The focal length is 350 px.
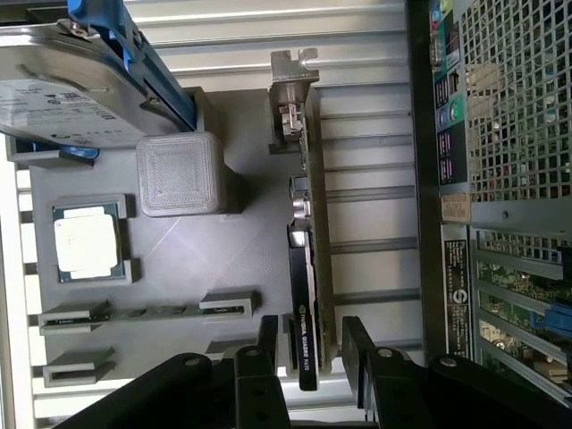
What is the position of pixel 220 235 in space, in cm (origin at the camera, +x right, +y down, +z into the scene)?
(-4.9, 1.3, 26.1)

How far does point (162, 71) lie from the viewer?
165 mm

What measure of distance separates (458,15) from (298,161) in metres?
0.132

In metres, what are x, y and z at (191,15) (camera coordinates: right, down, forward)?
(-0.072, -0.153, 0.264)

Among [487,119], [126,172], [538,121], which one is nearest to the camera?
[538,121]

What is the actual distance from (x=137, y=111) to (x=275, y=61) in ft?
0.272

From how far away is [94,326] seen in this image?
0.241 meters

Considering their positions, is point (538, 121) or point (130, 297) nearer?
point (538, 121)

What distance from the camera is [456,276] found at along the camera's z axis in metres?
0.249

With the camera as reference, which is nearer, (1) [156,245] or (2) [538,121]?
(2) [538,121]

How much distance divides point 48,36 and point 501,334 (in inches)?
11.57

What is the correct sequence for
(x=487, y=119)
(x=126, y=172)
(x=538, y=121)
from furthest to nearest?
(x=126, y=172) → (x=487, y=119) → (x=538, y=121)

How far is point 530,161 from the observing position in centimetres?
15.6

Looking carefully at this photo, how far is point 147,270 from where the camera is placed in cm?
26.0

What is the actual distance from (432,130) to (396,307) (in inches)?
5.25

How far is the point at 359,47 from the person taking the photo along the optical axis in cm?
26.5

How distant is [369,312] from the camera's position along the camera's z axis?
0.269 metres

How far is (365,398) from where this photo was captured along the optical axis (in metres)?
0.109

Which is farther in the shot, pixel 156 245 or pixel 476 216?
pixel 156 245

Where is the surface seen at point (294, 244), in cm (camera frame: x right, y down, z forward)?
(0.4, 1.4, 18.9)

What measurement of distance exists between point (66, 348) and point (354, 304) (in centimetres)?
22.0

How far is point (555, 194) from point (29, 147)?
29.2cm

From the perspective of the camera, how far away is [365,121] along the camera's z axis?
266mm
